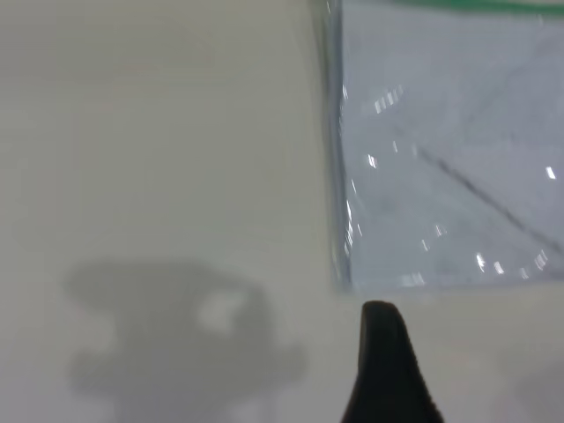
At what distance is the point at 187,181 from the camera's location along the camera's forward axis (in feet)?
1.320

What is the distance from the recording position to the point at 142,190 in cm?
39.5

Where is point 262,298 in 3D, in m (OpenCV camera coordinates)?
(-0.019, 0.060, 0.402)

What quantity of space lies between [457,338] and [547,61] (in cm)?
25.2

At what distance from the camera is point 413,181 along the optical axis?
43.8 cm

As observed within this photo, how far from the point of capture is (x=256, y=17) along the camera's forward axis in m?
0.428

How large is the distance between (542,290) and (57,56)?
419 mm

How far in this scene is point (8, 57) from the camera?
0.388 m

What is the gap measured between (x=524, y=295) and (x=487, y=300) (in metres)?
0.033

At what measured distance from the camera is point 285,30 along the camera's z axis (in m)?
0.432

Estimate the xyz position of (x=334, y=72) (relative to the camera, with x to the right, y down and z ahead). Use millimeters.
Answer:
(37, -117, 436)

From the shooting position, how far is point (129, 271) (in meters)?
0.386

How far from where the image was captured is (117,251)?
38.6cm

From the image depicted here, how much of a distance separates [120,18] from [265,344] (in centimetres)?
26.6

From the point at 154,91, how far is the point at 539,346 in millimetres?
365

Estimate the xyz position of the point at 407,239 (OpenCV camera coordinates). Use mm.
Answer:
(95, 17, 431)

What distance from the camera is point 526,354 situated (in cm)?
43.9

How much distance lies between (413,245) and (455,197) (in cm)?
5.4
